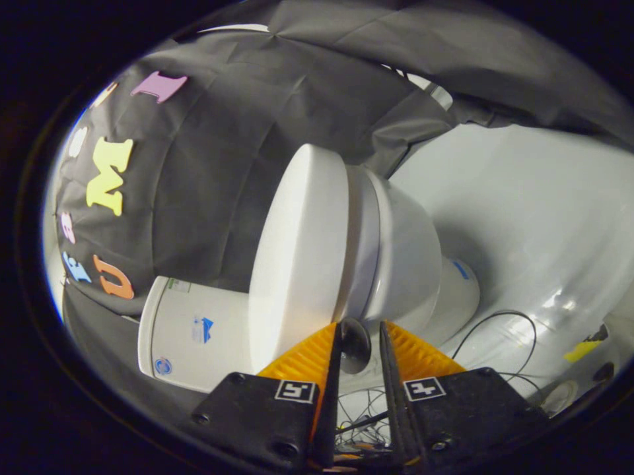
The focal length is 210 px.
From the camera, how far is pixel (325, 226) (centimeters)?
Roughly 16.5 cm.
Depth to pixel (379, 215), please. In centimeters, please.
19.0 cm or so.
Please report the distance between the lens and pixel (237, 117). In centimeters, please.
It's about 70.6 cm away.
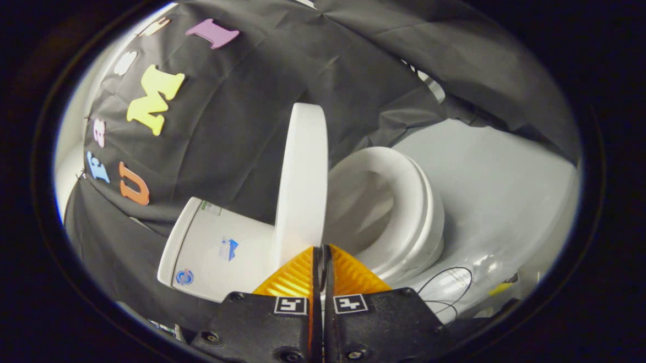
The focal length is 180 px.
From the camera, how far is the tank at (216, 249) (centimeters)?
Roughly 39.3 cm.
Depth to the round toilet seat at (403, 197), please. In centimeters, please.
26.9 cm or so.
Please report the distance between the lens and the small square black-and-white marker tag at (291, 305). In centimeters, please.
It's about 6.2 cm away.
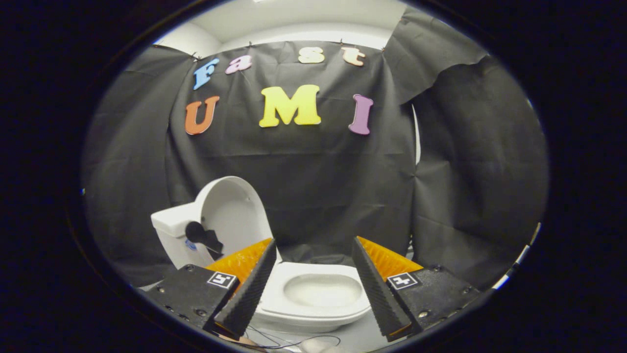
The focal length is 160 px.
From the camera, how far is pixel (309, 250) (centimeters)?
Roughly 115.9 cm.
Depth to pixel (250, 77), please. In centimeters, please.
84.8 cm or so.
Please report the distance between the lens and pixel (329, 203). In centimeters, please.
It's about 108.3 cm away.
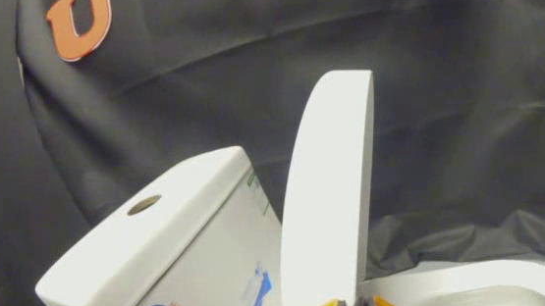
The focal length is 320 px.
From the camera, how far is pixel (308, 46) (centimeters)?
Roughly 83.8 cm.
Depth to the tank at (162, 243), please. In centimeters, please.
26.7 cm or so.
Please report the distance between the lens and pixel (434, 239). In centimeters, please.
It's about 102.9 cm away.
